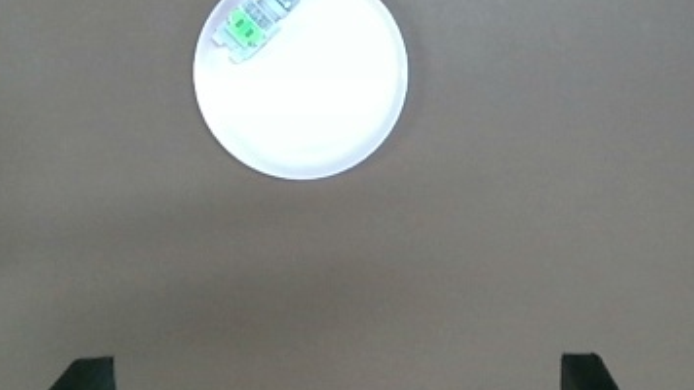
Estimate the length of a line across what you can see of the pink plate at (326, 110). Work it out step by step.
True size ≈ 18.6 cm
Edges: (193, 73), (408, 73)
Size in pixels = 408 − 193 = 215 px
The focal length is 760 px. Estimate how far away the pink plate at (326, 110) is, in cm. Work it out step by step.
Distance from the camera = focal length × true size ÷ size in pixels = 760 × 18.6 ÷ 215 = 65.7 cm
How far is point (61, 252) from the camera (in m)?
0.67
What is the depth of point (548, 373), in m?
0.68
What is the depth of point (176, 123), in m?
0.67
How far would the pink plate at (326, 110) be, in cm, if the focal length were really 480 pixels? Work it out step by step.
Distance from the camera = focal length × true size ÷ size in pixels = 480 × 18.6 ÷ 215 = 41.5 cm
